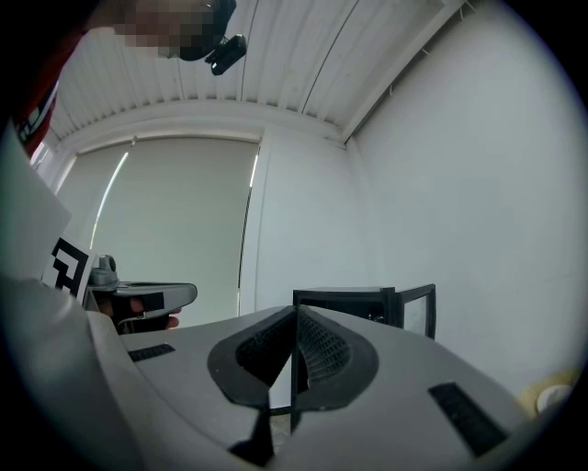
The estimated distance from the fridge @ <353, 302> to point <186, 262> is 1180 millimetres.
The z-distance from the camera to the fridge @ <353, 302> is 473 millimetres.
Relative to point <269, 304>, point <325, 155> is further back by 607 millimetres.
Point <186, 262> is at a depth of 933 millimetres.
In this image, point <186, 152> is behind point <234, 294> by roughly 191 millimetres.
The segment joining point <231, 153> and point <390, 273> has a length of 1944 millimetres.
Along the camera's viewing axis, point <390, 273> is 947 millimetres out.
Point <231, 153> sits 1332 millimetres from the camera.
